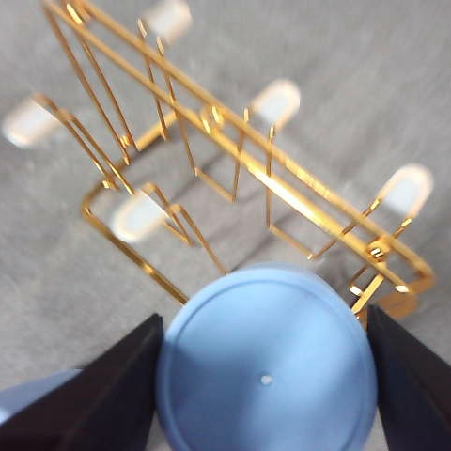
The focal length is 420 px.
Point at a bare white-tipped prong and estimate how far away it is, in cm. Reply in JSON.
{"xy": [30, 122], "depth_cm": 20.7}
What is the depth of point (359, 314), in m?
0.315
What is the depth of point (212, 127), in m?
0.253
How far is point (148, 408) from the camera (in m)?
0.092
